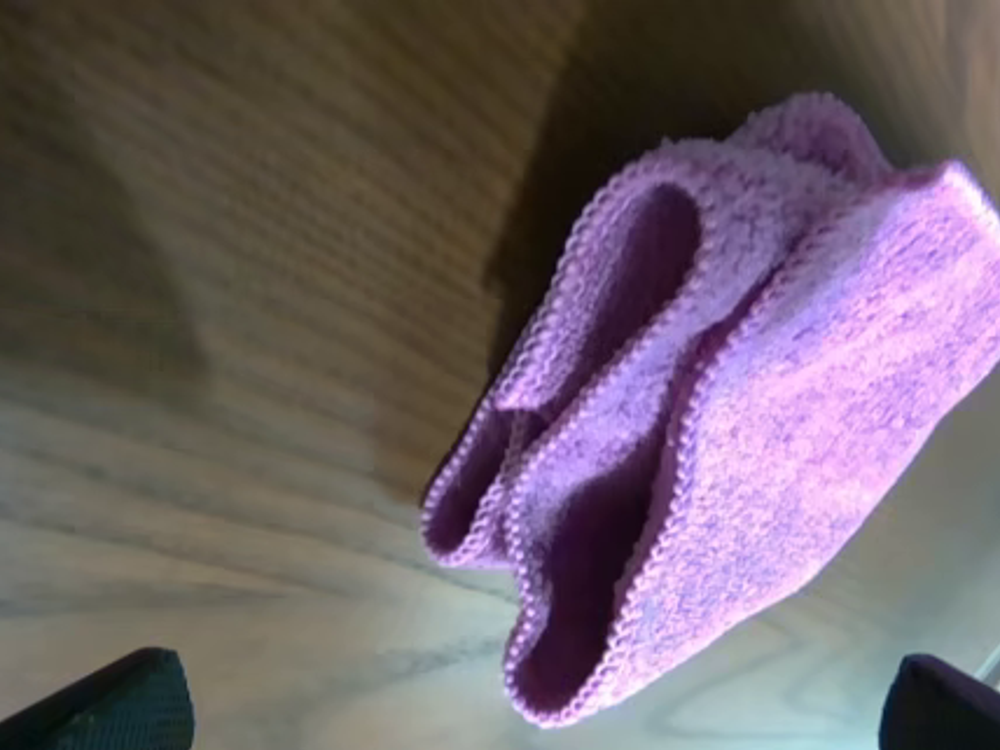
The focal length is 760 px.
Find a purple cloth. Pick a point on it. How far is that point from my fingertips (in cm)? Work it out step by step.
Where the fingertips would meet: pixel (521, 691), depth ≈ 9.5 cm
Purple cloth: pixel (790, 300), depth ≈ 11.9 cm
Ahead = object depth - fingertip depth = 11.9 - 9.5 = 2.4 cm
Right of the fingertips ≈ 4.2 cm
Down from the fingertips ≈ -5.3 cm
Straight-line distance = sqrt(ahead^2 + right^2 + down^2) = sqrt(2.4^2 + 4.2^2 + (-5.3)^2) = 7.2 cm
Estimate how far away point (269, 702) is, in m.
0.168
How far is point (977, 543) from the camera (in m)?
0.511
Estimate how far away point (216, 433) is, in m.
0.124
